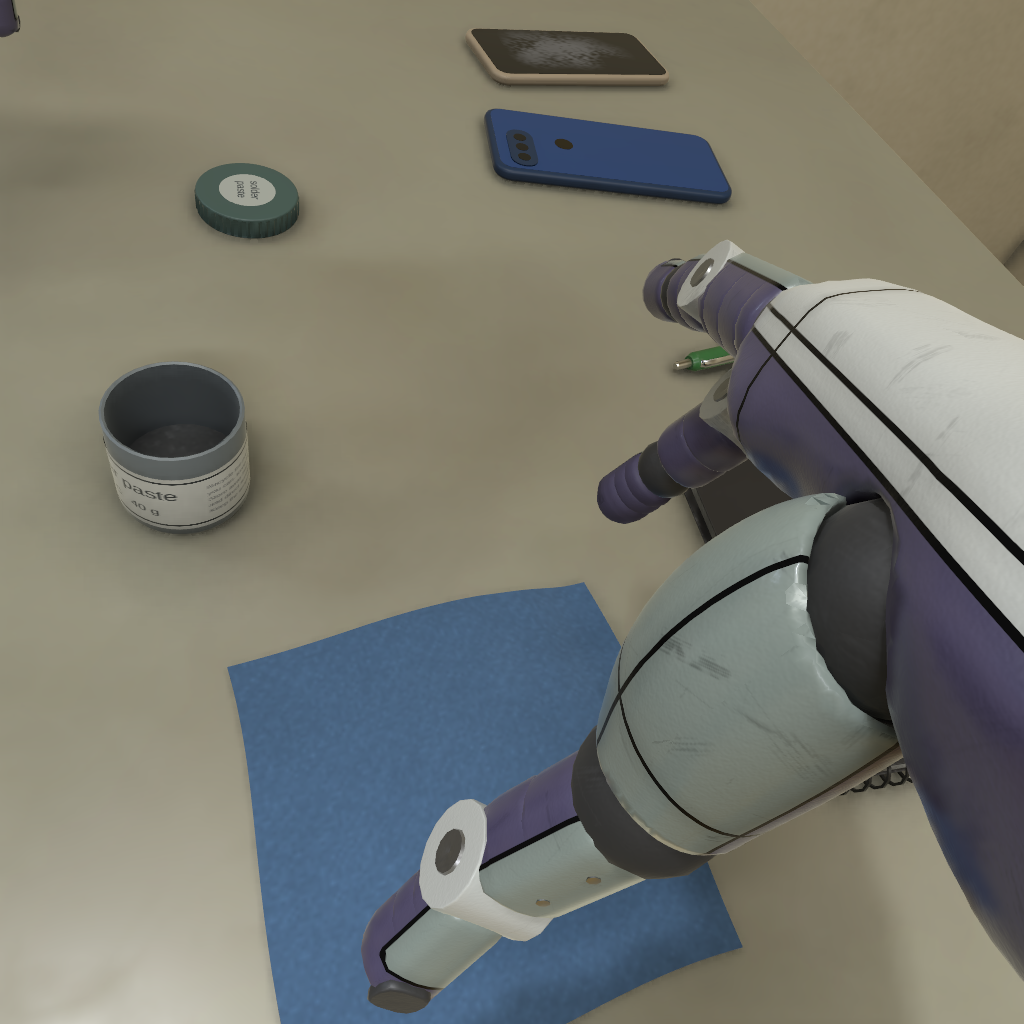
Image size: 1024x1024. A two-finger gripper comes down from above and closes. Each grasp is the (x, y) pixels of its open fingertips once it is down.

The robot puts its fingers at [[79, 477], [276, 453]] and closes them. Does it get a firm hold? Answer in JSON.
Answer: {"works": true}

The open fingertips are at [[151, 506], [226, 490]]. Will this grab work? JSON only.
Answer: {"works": false, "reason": "too_narrow"}

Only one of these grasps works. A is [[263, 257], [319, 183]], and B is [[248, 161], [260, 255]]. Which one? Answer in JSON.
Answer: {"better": "B", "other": "slips"}

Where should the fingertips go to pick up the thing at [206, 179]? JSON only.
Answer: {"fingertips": [[173, 202], [318, 209]]}

